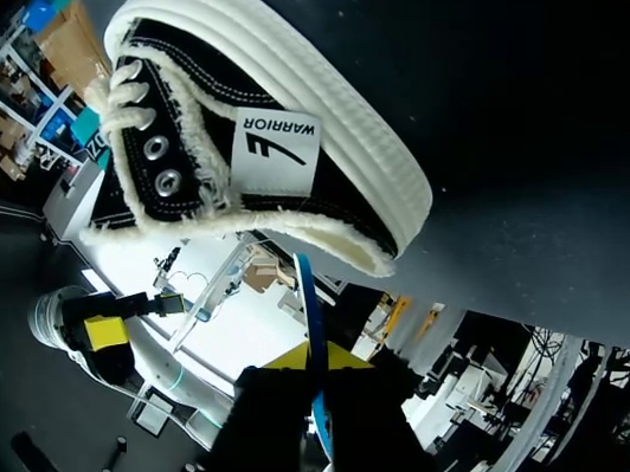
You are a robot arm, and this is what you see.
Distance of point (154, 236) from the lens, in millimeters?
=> approximately 80 millimeters
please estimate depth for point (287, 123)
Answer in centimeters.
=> approximately 9.2 centimeters
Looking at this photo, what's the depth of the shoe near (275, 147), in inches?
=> approximately 3.6 inches
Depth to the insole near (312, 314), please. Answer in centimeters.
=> approximately 9.2 centimeters
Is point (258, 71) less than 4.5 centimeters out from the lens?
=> no
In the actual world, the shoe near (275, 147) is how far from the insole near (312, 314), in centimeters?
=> approximately 6.6 centimeters
